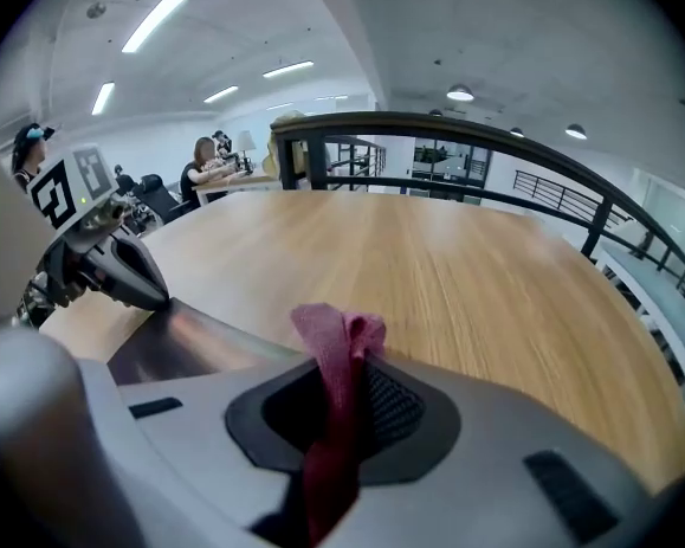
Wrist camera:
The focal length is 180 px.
Would the pink fabric cloth located at x=333, y=343 be more than 0.051 meters from the camera in this shot?
yes
Distance from the pink fabric cloth located at x=333, y=343 to pixel x=241, y=296 (m)? Just the number.
0.137
Tell me whether pixel x=440, y=171 is closer to the camera than pixel x=364, y=348.
no
Say how far pixel x=364, y=348 is from pixel x=333, y=103. Use m. Just the number.
5.317
Could you estimate how far pixel x=505, y=282 is from the camera (m)? Just the number.
0.179
Can you tell how far pixel x=241, y=296 is from the camera (m)? Just the number.
0.178
Distance between pixel x=214, y=244 and pixel x=440, y=171 please
Use m. Just the number.
6.367
What depth would a depth sensor at the camera report for pixel x=333, y=103 (m)? Just the number.
3.316
